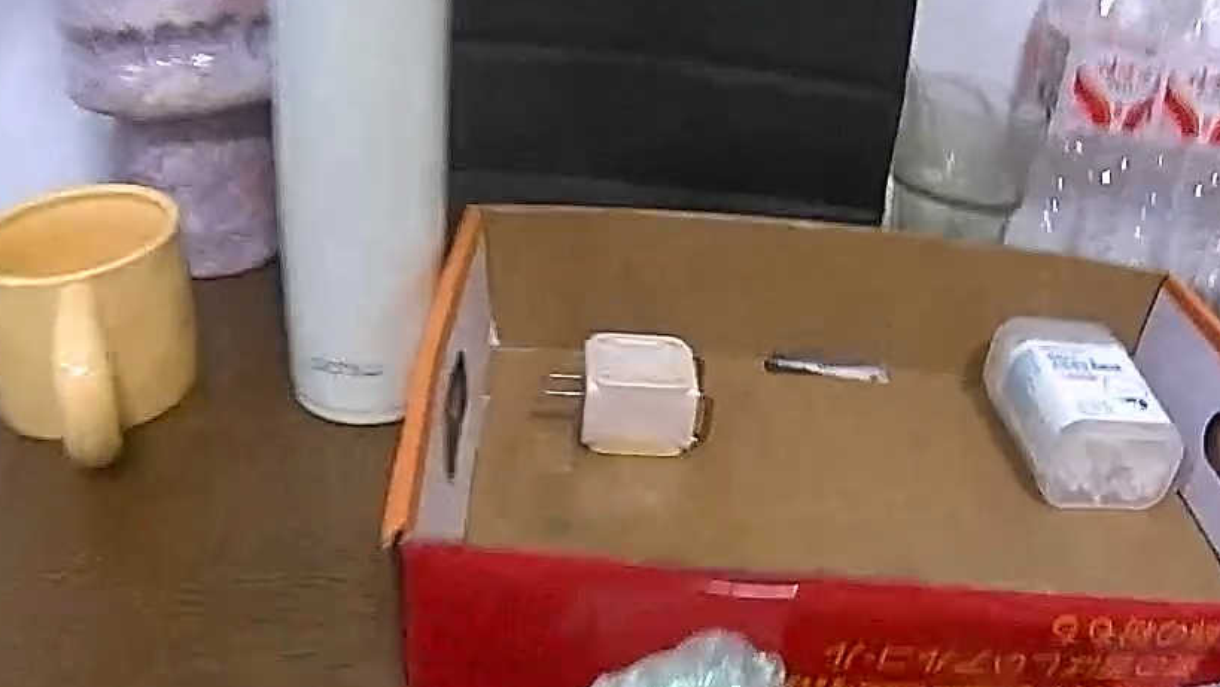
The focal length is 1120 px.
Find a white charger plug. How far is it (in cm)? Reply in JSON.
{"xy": [638, 395], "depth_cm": 42.6}
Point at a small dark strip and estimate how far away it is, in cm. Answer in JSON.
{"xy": [827, 367], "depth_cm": 49.9}
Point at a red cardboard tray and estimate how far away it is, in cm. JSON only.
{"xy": [860, 641], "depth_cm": 29.3}
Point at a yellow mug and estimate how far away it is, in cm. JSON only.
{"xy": [85, 322], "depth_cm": 38.5}
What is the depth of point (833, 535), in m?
0.412
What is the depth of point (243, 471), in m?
0.428
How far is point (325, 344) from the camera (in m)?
0.432
